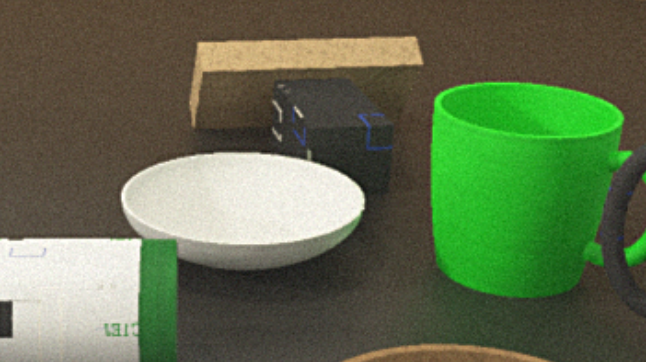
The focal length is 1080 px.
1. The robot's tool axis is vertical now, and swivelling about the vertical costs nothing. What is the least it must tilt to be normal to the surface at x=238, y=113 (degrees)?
52
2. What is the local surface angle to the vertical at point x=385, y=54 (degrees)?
52
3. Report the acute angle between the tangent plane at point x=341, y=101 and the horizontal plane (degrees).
0
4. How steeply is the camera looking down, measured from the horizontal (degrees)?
21
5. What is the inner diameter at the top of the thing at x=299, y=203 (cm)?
12.8
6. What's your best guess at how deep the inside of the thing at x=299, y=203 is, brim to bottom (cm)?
2.8
